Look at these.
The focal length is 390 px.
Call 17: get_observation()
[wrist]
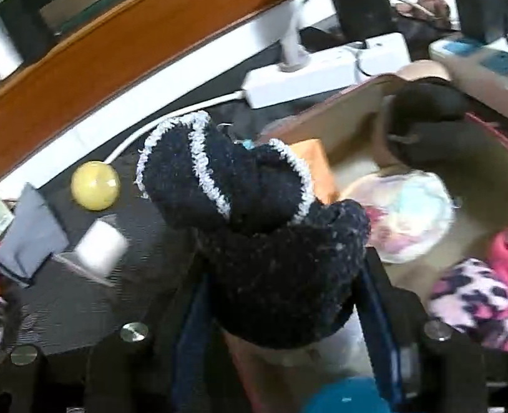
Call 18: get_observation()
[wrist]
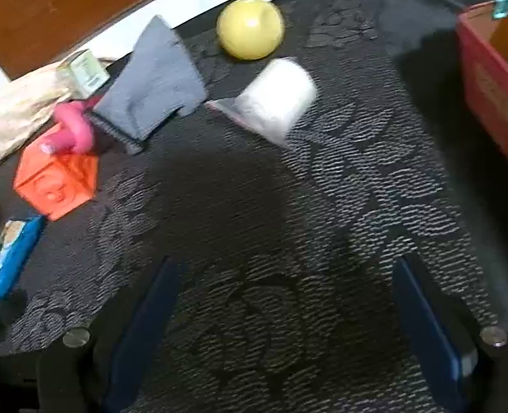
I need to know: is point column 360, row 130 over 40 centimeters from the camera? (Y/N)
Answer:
N
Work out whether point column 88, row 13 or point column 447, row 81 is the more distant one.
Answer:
Point column 88, row 13
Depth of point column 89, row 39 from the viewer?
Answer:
Approximately 45.5 centimeters
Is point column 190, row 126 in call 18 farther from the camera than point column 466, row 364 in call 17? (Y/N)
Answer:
Y
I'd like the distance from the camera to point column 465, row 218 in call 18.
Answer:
Approximately 16.0 centimeters
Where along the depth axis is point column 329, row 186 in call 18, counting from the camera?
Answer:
Approximately 20.5 centimeters
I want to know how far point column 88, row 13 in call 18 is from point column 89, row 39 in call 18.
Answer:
Approximately 4.0 centimeters
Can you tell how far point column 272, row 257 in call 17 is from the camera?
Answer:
Approximately 9.7 centimeters
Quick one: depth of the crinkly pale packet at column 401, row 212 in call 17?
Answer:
Approximately 19.1 centimeters
